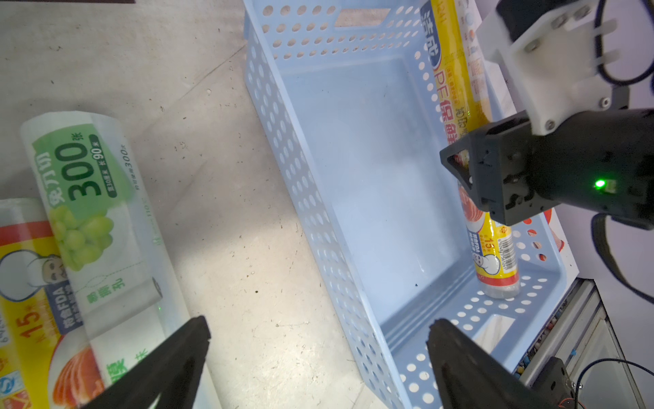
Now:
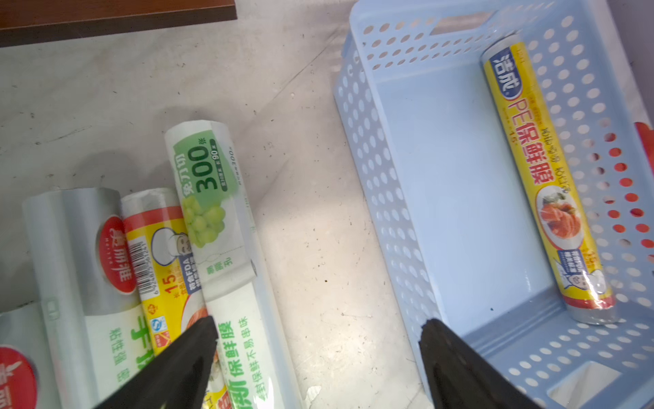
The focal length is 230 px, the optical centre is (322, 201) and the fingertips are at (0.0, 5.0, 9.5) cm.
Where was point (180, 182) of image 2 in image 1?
[44, 189]
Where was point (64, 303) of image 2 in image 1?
out of view
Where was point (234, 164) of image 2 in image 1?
[129, 165]
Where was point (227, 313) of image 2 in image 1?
[120, 348]
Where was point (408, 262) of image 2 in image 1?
[337, 265]
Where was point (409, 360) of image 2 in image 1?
[349, 360]
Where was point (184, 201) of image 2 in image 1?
[52, 214]
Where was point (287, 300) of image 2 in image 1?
[210, 320]
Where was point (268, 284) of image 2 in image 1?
[182, 304]
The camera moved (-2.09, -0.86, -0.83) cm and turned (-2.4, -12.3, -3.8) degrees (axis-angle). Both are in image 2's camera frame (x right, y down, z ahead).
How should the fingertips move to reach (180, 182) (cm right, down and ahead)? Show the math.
In image 1: (44, 189)
Lens distortion: small
Corrected for the turn = (44, 189) rotated by (2.4, 12.3, 3.8) degrees = (142, 169)
Shift in x = 142 - 180 = -38 px
Pixels from centre = 142 - 322 = -180 px
Depth = (focal length · move right - pixels from centre · move ahead) / shift = (230 · (-2.09) - (-180) · (-0.83)) / (-38) = (-480.7 - 149.4) / (-38) = -630.1 / (-38) = 16.6 cm
Right of the camera = (x - centre x) · depth / focal length = (180 - 322) · 16.6 / 230 = -10.2 cm
Down from the camera = (y - centre y) · depth / focal length = (182 - 201) · 16.6 / 230 = -1.4 cm
Offset = (right, down, depth) - fingertips = (-10.2, -1.4, 16.6) - (0.0, 5.0, 9.5) = (-10.2, -6.4, 7.1) cm
Is that point where the fingertips would close? no
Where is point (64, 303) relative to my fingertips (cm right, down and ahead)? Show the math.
In image 1: out of view, so can't triangulate
Depth by eye ≈ 14.1 cm
Right of the camera ≈ -15.9 cm
Down from the camera ≈ 5.9 cm
Offset = (right, down, depth) - fingertips = (-15.9, 5.9, 14.1) - (0.0, 5.0, 9.5) = (-15.9, 0.9, 4.6) cm
Is that point where the fingertips would close? no
